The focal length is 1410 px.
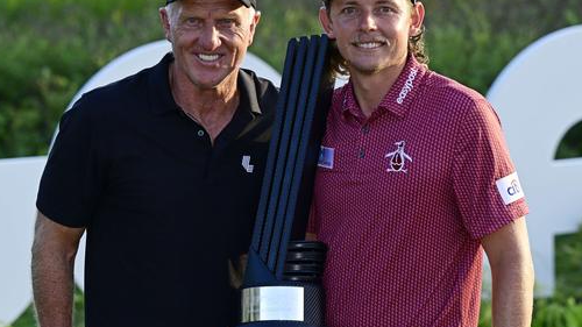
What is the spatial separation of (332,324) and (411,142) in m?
0.51

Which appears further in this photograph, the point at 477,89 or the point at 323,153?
the point at 477,89

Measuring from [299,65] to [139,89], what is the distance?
1.62 ft

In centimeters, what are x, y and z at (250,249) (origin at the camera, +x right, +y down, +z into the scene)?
(-10, 22, 365)

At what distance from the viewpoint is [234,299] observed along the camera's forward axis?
3.86m

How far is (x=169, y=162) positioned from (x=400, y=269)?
720mm

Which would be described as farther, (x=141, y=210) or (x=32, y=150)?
(x=32, y=150)

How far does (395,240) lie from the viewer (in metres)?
3.54

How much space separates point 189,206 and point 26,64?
5.03 meters

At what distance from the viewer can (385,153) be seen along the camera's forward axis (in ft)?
11.7

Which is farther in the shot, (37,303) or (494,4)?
(494,4)

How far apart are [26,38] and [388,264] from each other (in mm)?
5678

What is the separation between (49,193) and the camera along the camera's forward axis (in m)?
3.84

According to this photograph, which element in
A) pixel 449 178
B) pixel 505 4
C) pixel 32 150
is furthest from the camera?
pixel 505 4

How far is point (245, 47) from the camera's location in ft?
12.9

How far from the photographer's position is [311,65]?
3715 mm

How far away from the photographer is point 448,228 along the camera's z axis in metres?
3.55

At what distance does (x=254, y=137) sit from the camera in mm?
3950

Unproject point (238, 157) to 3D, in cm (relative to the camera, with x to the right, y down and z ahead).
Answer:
(-15, -2, 390)

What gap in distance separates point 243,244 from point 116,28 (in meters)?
5.63

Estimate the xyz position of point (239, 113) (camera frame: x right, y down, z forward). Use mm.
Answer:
(-145, -140, 3964)

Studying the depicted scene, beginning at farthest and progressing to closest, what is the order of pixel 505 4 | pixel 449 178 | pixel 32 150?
pixel 505 4, pixel 32 150, pixel 449 178

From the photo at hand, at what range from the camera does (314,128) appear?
3694 mm
